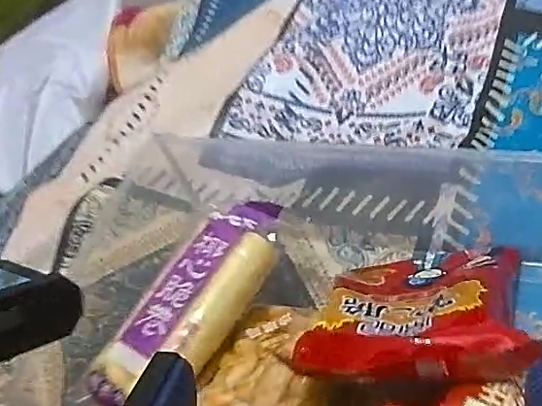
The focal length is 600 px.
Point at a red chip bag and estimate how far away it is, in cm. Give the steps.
Position in the image: (435, 318)
Edge pixels: (304, 332), (512, 312)
Apparent size = √((512 − 304)² + (332 − 312)²) = 209 px
True size ≈ 7.5 cm
Distance from the camera = focal length × true size ÷ apparent size = 600 × 7.5 ÷ 209 = 21.5 cm
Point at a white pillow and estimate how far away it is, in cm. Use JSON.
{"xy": [25, 93], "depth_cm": 76.9}
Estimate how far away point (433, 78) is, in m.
0.385
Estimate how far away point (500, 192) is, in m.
0.308
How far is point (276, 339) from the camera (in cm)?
24.5
